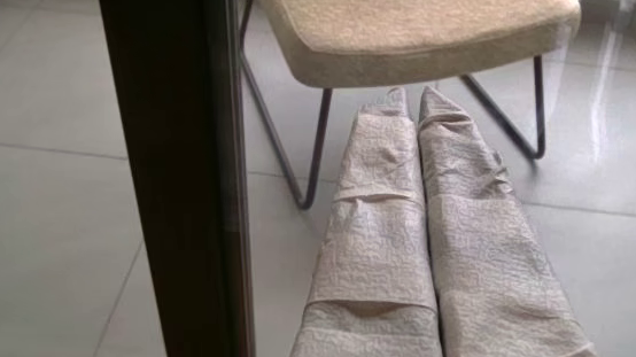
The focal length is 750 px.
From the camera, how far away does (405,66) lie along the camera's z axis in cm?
141.5

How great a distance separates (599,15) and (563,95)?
399 mm

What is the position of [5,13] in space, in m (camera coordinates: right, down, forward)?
(-0.873, -0.462, 2.138)

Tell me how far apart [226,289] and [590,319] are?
864mm

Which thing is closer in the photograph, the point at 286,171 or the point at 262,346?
the point at 262,346

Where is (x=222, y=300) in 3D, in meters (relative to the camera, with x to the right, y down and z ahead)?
(-0.107, 0.141, 0.870)

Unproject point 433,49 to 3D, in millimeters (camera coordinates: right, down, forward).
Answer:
(223, -241, 1416)

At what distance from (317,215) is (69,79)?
786mm

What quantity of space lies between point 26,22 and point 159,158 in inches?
62.62

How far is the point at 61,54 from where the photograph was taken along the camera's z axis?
2018 mm

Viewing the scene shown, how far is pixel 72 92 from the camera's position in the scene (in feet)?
6.247

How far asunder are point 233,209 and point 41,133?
1168 millimetres

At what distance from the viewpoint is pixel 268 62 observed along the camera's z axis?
6.583ft

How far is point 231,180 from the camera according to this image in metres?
0.753

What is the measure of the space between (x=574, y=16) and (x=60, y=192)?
1.155 metres

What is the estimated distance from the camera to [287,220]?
1.627m

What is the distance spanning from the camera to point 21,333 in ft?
4.654

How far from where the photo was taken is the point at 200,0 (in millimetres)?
595

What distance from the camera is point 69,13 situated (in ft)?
7.016
